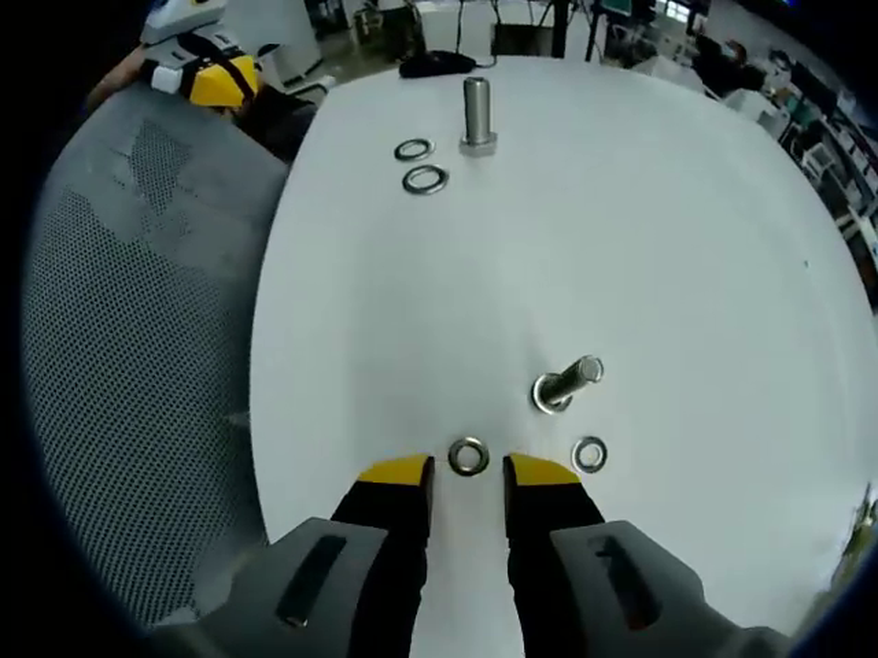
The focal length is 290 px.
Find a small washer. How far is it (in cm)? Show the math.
Pixel: (468, 457)
Edges: (447, 456), (489, 456)
Size in pixels = 489 - 447 = 42 px
Physical size ≈ 2.0 cm
Depth = focal length * physical size / size in pixels = 290 * 2.0 / 42 = 13.8 cm
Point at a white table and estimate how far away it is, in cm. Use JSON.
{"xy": [659, 247], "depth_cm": 16.7}
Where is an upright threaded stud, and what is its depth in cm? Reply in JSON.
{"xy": [476, 113], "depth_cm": 17.4}
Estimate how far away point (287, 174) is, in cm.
24.0
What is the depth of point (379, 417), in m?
0.142
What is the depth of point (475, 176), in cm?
20.0
